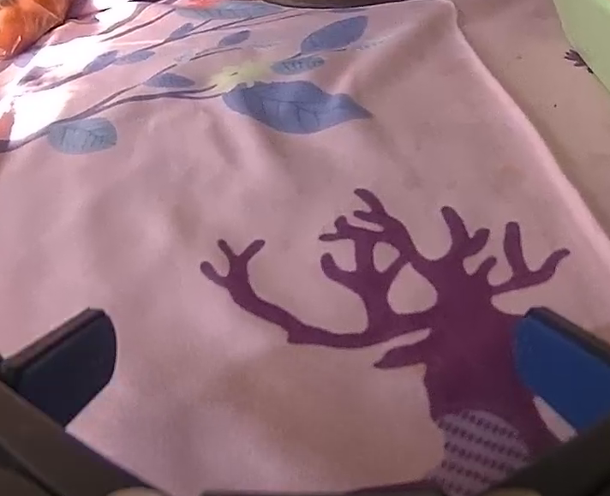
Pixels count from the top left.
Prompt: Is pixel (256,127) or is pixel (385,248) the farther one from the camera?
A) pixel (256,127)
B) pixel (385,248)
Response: A

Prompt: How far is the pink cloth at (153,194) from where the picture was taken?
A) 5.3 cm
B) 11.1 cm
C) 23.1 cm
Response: C

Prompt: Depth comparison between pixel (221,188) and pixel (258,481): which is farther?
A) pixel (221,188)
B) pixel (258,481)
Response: A

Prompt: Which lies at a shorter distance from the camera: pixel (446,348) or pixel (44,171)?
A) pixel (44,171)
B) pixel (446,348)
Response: B

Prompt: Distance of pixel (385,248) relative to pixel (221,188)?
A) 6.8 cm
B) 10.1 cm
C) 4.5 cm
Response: A

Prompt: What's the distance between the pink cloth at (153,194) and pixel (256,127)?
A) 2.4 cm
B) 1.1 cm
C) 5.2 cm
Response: C

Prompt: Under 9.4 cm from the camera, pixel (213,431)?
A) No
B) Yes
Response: A

